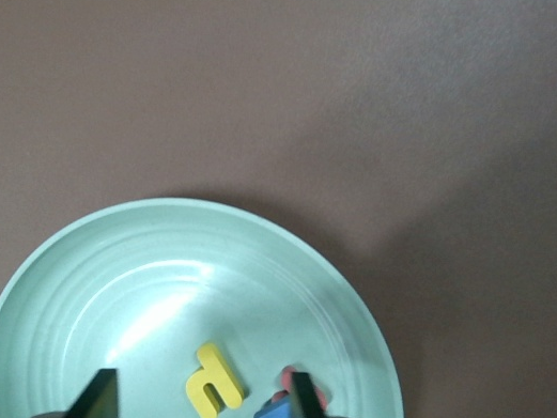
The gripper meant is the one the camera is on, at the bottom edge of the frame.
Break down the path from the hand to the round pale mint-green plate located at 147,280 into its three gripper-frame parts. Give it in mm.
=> Should be 31 mm left, 41 mm up and 47 mm forward.
